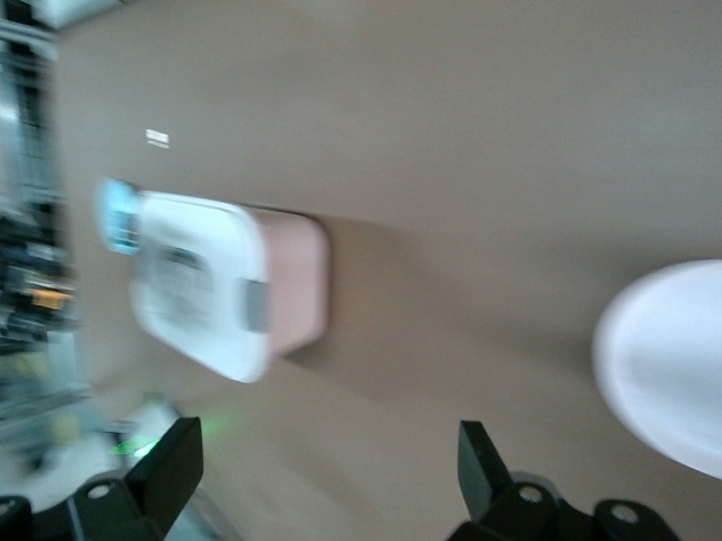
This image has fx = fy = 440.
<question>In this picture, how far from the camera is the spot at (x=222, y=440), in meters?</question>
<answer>Estimated at 0.961 m.</answer>
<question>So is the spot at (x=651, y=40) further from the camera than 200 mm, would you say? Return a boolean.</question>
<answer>true</answer>
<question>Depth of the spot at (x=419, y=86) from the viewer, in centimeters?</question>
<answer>Approximately 51.4 cm.</answer>
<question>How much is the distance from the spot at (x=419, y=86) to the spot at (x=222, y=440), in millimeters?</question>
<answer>Around 832 mm.</answer>
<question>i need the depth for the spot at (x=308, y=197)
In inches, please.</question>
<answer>About 26.2 in from the camera.</answer>
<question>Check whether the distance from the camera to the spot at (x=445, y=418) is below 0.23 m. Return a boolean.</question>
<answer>false</answer>
